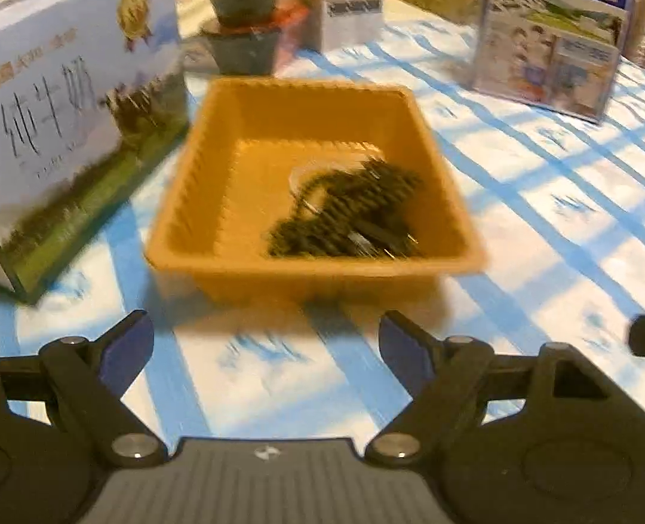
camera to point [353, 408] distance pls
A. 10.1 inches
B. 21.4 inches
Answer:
A
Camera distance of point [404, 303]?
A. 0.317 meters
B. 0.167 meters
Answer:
A
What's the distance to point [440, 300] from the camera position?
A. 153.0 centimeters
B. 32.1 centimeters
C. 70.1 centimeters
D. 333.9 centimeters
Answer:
B
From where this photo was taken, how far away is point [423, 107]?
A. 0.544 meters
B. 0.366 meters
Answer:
A
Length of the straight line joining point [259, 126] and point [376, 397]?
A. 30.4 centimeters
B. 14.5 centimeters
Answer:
A
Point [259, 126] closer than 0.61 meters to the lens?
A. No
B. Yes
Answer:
B
